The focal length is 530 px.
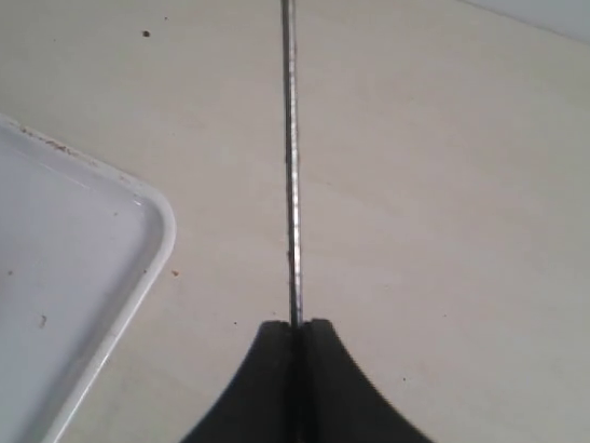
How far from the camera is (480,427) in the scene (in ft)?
0.855

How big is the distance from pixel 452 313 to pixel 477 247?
0.040 metres

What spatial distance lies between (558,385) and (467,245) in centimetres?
8.0

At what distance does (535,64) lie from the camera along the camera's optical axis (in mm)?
336

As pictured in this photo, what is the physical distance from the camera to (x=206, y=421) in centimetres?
7.9

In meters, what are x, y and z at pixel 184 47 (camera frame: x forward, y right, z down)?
(0.339, -0.071, -0.112)

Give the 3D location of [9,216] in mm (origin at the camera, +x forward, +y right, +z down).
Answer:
(295, -158, -3)

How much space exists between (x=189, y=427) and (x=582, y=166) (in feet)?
0.847

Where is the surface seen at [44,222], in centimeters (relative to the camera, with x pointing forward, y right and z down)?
(29.4, -13.8, 0.0)

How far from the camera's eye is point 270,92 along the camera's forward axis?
0.328 metres

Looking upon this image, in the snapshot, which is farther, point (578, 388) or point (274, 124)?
point (274, 124)

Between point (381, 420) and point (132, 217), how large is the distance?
0.796ft

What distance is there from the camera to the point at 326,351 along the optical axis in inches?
3.92

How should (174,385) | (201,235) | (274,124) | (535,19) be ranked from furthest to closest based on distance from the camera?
(535,19) > (274,124) > (201,235) > (174,385)

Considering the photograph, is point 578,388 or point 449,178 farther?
point 449,178

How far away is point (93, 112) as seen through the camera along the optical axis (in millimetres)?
321

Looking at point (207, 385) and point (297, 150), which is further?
point (297, 150)

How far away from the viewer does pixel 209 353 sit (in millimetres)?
272

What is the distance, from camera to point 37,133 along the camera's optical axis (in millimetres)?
310

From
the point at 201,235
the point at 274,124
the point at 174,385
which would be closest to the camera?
the point at 174,385

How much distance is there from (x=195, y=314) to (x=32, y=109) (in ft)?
0.536

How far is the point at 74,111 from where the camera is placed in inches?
12.62

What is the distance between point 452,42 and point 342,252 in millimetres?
159
